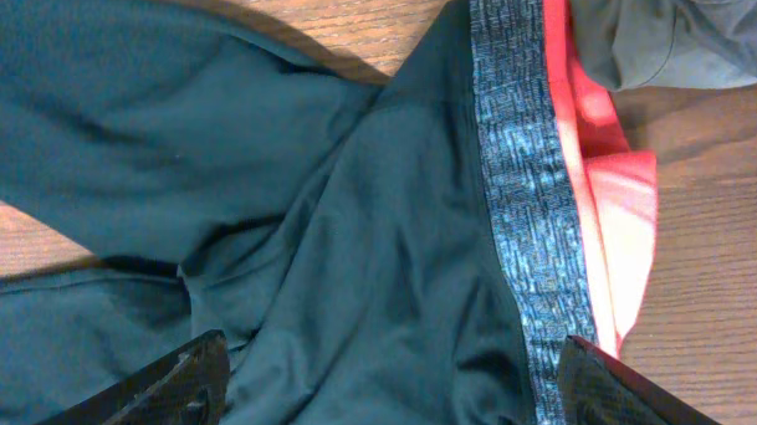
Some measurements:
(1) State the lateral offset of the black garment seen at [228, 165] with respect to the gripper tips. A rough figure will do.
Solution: left 11 centimetres
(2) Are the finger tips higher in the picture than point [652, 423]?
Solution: yes
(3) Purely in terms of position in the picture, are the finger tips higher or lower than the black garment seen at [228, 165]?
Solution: lower
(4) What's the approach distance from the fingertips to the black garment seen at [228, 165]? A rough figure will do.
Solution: 18 centimetres
